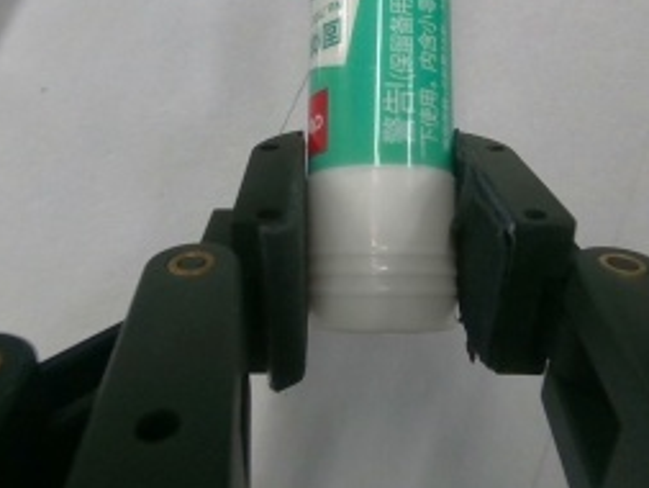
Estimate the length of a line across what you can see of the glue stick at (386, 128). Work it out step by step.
True size ~ 2.3 cm
Edges: (308, 130), (449, 127)
Apparent size = sqrt((449 - 308)**2 + (130 - 127)**2) = 141 px
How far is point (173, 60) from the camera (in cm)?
14.8
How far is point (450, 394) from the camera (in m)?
0.137
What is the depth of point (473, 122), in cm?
14.9
